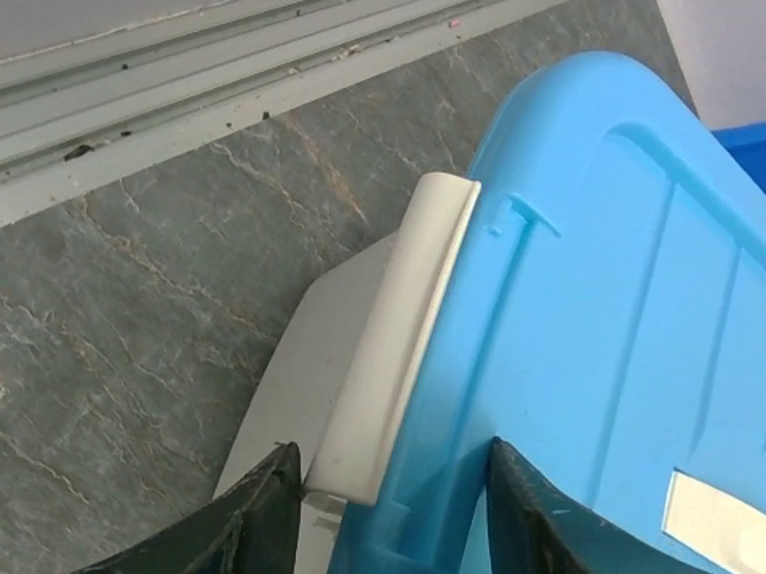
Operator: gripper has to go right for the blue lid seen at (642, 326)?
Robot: Yes.
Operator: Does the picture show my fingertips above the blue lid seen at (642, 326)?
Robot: No.
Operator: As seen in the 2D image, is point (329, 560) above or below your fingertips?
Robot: Below.
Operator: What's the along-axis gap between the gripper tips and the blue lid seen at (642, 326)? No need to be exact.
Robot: Approximately 6 centimeters.
